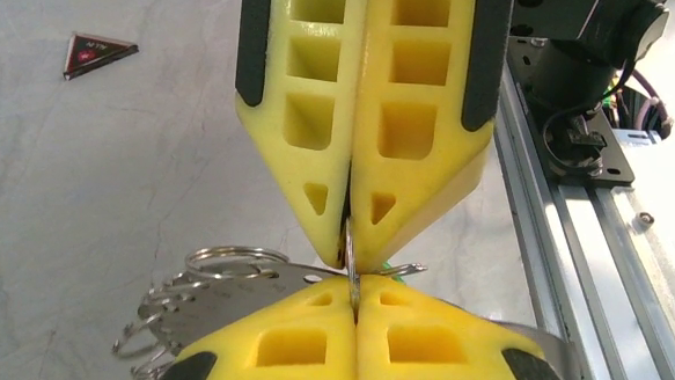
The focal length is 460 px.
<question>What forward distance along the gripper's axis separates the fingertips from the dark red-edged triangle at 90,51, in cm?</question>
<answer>34.7 centimetres</answer>
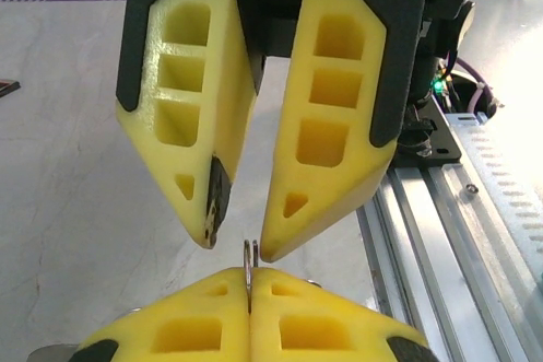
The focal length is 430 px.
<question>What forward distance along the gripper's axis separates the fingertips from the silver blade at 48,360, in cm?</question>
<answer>10.2 centimetres</answer>
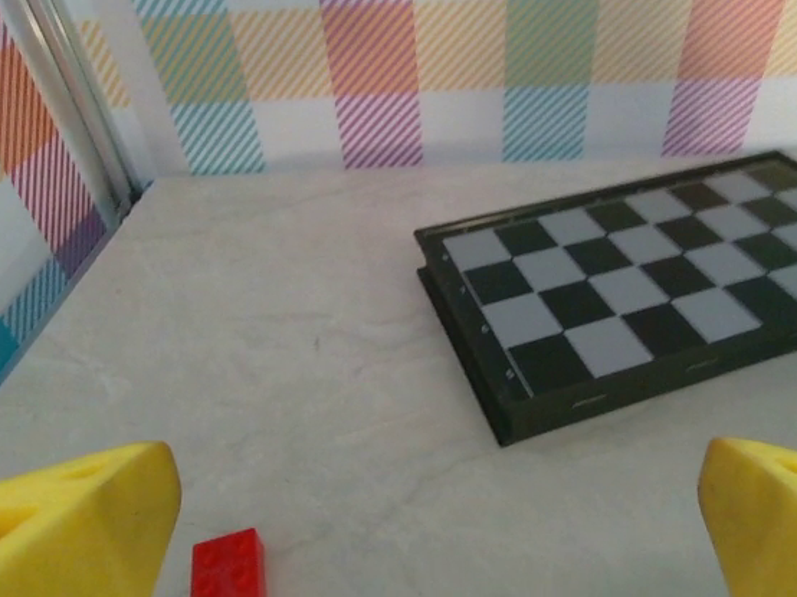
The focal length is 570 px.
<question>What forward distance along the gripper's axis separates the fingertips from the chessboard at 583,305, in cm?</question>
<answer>25.6 centimetres</answer>
